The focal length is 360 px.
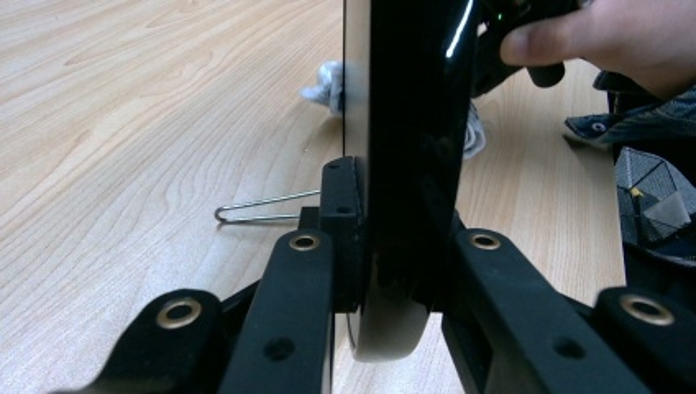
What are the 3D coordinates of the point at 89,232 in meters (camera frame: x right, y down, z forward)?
(-0.133, 0.019, 0.182)

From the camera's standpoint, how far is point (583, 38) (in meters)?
0.181

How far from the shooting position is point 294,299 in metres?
0.061

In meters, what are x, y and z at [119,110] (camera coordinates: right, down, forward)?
(-0.152, -0.057, 0.236)

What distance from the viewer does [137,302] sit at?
16.6cm

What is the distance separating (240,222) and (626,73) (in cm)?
24.9

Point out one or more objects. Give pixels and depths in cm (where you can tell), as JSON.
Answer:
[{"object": "thin bent wire", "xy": [253, 220]}, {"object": "white cloth", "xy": [327, 81], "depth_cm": 25.2}]

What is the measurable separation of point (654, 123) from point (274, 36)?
315 mm

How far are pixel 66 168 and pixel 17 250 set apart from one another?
0.053 m

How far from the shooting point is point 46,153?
205 mm

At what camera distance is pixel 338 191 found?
0.094 metres

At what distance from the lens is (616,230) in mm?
263

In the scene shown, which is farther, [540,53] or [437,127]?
[540,53]

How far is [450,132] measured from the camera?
64 mm

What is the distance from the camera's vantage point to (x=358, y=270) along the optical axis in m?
0.082

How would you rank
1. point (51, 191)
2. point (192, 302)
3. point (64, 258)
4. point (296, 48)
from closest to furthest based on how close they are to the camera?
point (192, 302) → point (64, 258) → point (51, 191) → point (296, 48)

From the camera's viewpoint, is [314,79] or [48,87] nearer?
[48,87]

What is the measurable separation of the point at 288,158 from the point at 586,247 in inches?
8.54
